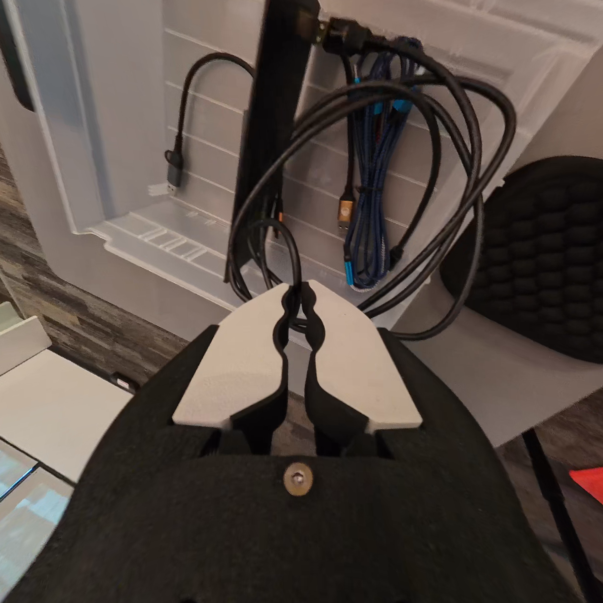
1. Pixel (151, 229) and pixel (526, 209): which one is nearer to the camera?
Pretty sure it's pixel (526, 209).
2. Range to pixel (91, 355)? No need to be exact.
Approximately 244 cm.
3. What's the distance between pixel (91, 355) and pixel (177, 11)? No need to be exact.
About 304 cm, straight-line.
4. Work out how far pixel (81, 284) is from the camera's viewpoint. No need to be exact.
About 45 cm from the camera.
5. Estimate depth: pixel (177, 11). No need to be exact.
20 cm or so.
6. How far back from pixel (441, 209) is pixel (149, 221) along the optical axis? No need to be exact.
It's 5 cm deeper.
